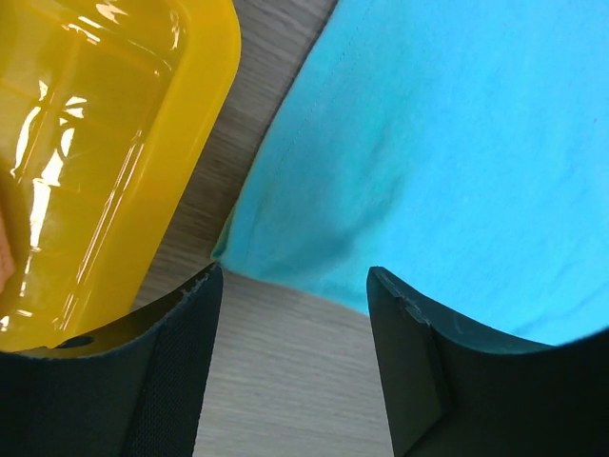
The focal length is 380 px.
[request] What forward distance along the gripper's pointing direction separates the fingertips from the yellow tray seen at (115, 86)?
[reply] 4 centimeters
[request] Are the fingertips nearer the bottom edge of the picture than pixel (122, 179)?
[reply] yes
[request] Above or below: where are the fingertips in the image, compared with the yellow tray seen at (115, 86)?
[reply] below
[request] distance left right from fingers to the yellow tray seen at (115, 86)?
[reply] 6 centimeters to the left
